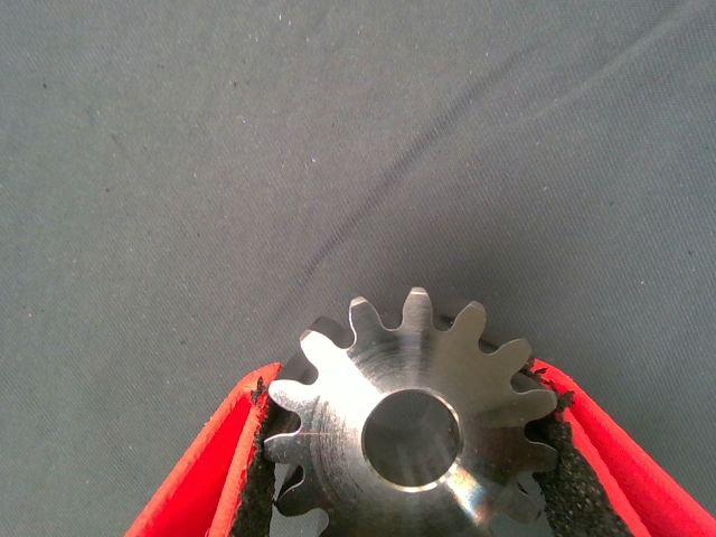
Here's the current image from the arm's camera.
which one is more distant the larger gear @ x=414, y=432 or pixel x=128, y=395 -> pixel x=128, y=395
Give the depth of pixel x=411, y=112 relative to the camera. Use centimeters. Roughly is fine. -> 14 centimeters
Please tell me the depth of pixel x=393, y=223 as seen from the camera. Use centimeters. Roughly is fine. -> 14 centimeters
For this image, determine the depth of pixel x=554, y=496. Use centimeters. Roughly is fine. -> 7 centimeters
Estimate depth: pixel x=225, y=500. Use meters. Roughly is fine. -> 0.06 meters
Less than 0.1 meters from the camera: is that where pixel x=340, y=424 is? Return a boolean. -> true
